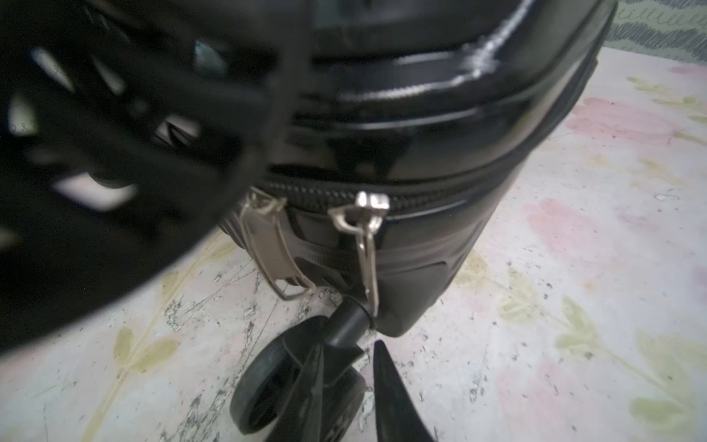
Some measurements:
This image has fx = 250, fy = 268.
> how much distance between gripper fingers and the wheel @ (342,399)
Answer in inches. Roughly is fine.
1 inch
